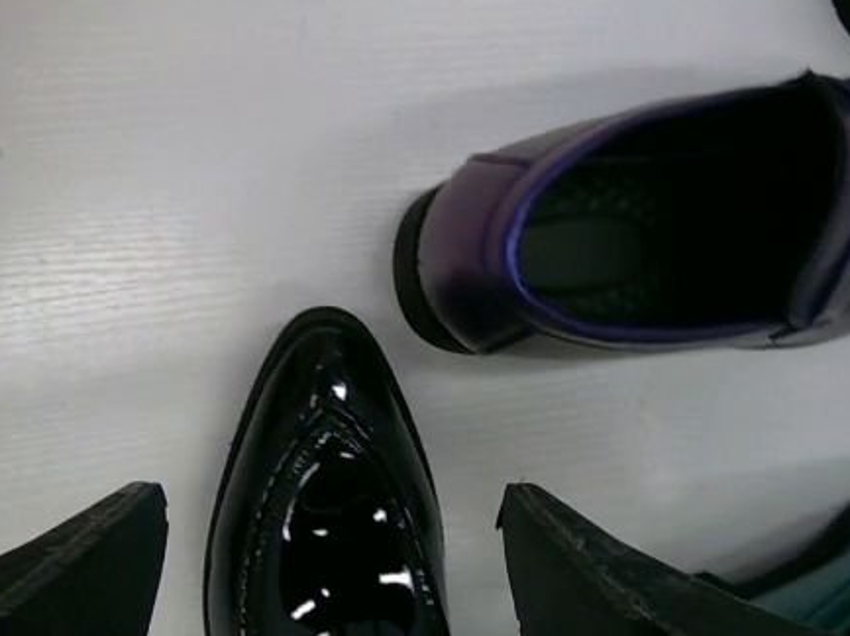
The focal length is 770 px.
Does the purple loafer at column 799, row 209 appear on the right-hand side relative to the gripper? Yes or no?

yes

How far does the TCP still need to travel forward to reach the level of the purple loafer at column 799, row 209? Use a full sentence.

The approach-axis offset between the TCP and the purple loafer at column 799, row 209 is 12.4 cm.

